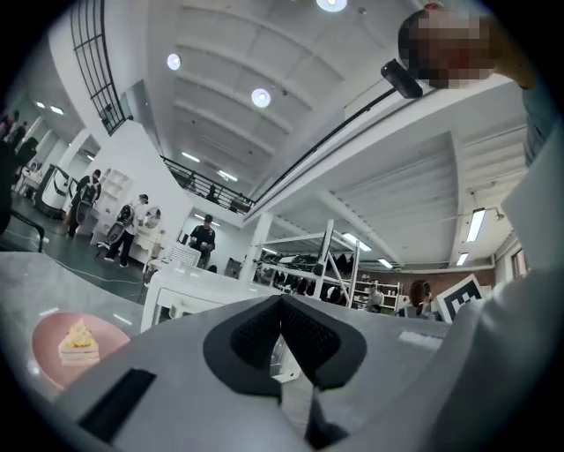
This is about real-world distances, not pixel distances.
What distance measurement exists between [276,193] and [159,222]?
9.706 feet

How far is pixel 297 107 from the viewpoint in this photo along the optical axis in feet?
11.23

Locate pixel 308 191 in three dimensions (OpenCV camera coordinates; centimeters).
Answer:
(42.4, -56.2, 201.1)

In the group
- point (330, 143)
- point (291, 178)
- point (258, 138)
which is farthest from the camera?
point (258, 138)

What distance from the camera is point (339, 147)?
145.5 centimetres

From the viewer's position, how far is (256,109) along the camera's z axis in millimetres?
3682

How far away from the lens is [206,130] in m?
4.51

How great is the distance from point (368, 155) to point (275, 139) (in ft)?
15.09

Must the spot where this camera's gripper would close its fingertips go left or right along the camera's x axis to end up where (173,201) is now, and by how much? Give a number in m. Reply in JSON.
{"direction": "left", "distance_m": 2.790}

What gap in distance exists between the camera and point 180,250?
1.36 m

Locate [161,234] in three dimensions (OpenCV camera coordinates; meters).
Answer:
(-2.962, 0.177, 2.640)

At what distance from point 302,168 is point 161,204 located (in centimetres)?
343.3

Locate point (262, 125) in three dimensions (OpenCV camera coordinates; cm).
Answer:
(-72.6, -379.8, 425.9)

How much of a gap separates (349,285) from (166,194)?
13.969 feet

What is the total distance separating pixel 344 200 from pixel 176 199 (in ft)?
12.99

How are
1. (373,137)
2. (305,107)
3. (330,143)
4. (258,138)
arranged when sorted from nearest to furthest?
(373,137)
(330,143)
(305,107)
(258,138)

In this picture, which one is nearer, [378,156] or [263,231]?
[378,156]

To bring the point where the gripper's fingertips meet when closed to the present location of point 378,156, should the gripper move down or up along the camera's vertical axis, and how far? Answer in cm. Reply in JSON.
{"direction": "up", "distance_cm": 79.7}

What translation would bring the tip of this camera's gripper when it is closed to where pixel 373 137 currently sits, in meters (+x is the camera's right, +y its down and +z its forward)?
(0.907, -0.953, 0.917)

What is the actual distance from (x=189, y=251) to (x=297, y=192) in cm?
177.2

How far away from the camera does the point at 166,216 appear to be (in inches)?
107.31

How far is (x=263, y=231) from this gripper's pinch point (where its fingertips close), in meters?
2.97

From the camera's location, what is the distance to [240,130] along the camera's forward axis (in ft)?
14.71

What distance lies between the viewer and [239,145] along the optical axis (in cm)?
511.8

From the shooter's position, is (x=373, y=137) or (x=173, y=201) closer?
(x=373, y=137)

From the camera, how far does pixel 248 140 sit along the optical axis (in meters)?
4.84

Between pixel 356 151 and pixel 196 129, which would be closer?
pixel 356 151
